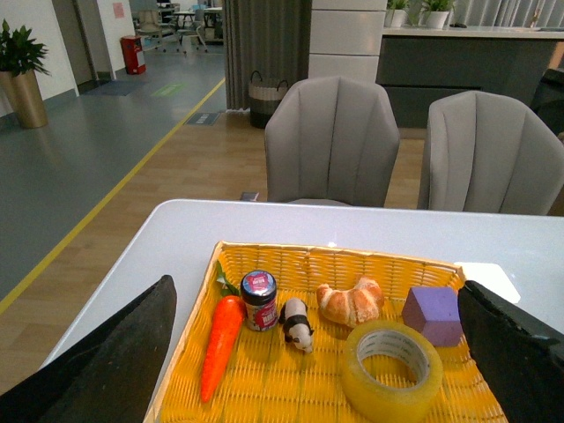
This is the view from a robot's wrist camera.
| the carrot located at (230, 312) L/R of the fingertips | left |
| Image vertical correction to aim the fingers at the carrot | down |
